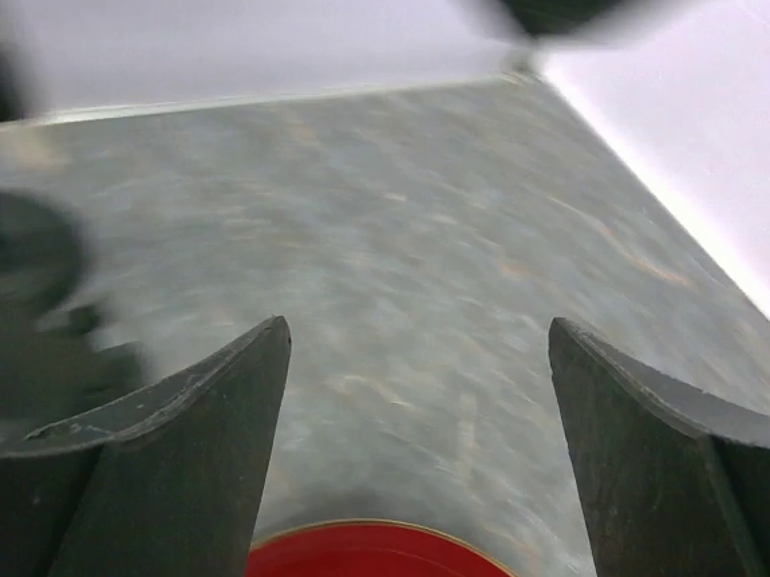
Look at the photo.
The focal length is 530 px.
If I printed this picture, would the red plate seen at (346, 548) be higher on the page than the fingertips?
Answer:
no
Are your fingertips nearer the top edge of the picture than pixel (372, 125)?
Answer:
no
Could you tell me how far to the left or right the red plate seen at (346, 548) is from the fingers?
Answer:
left: 44 millimeters
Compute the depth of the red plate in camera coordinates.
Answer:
roughly 296 millimeters
